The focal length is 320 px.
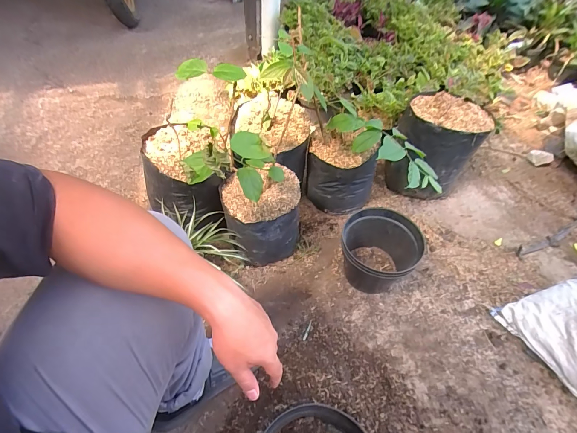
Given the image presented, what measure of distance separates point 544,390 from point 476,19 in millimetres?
1295

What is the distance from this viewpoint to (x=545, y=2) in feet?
4.51

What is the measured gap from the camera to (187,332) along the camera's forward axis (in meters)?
0.39

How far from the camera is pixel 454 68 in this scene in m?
1.06

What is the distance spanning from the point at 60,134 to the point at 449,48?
1392 mm

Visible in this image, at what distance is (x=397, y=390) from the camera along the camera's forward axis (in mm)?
627

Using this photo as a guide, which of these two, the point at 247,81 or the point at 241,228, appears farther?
the point at 247,81

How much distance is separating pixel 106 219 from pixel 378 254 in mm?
655

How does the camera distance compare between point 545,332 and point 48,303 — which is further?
point 545,332

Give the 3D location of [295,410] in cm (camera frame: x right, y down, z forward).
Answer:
(1.0, 28.2, 44.8)

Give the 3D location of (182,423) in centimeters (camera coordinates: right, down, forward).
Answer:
(-19.9, 39.1, 57.3)

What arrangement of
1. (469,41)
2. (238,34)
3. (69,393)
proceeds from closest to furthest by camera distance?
1. (69,393)
2. (469,41)
3. (238,34)

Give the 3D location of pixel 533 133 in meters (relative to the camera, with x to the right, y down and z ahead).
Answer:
(0.837, -0.280, 1.134)

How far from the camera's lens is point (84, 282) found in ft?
1.03

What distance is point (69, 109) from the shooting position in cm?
129.1

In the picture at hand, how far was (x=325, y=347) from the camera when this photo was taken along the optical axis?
64.6cm

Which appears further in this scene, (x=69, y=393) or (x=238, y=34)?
(x=238, y=34)

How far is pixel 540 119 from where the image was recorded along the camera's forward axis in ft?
3.72

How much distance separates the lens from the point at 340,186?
83.6 centimetres

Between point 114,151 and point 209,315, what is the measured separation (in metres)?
1.02

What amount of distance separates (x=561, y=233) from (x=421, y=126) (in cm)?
48.5

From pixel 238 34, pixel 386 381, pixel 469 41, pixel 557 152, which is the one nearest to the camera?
pixel 386 381

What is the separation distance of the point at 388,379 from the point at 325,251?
341 millimetres
